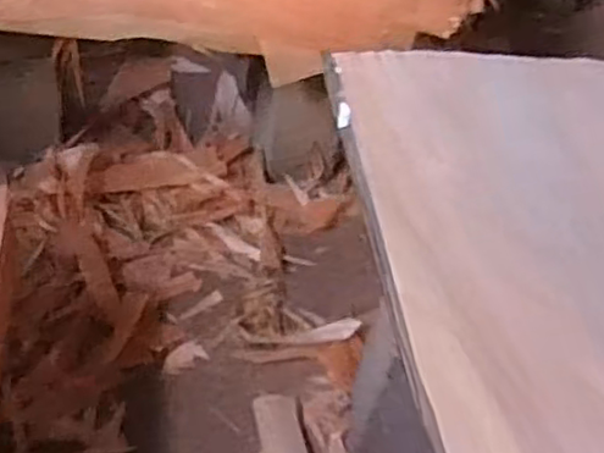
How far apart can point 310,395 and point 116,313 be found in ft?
1.556

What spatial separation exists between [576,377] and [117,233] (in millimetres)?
1374

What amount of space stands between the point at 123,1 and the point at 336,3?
50.7cm

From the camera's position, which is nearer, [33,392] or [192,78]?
[33,392]

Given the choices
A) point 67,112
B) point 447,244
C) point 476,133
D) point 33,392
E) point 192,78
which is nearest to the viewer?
point 447,244

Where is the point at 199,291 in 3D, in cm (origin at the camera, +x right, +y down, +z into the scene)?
(-25.7, 15.8, 189.5)

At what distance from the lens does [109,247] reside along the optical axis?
1975 millimetres

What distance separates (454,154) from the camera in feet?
3.642

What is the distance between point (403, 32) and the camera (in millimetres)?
1885

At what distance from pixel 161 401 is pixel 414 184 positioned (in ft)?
3.009

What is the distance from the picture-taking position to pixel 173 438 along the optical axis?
165.7 centimetres

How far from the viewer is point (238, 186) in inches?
85.19

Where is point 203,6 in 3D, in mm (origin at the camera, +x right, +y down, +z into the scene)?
(-235, -527, 1777)

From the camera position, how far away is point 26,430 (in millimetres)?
1567

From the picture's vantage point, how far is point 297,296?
2.035 meters

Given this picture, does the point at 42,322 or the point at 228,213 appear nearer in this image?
the point at 42,322

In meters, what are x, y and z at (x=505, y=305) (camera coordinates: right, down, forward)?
(0.218, 0.084, 0.929)

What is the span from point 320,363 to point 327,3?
84.3 cm

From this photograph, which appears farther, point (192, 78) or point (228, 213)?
point (192, 78)

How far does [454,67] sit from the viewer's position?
1.266 meters

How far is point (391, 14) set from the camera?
1.864m

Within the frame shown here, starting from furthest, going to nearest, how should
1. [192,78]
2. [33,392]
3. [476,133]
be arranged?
[192,78], [33,392], [476,133]

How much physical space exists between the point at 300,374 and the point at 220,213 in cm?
51.9
